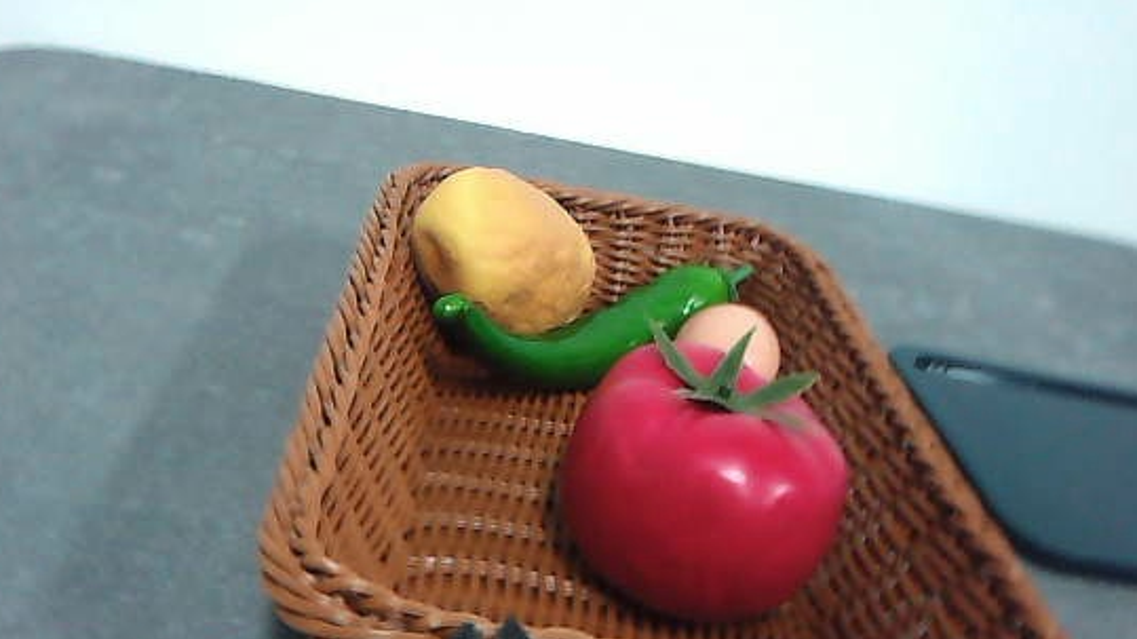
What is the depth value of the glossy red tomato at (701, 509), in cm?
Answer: 25.0cm
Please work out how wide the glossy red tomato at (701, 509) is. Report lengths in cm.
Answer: 7.7cm
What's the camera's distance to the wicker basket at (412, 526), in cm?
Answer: 30.5cm
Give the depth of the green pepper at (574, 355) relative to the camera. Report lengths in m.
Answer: 0.373m
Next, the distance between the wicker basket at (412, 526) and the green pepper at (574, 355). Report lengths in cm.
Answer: 10.8cm
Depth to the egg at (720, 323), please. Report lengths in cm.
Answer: 38.2cm
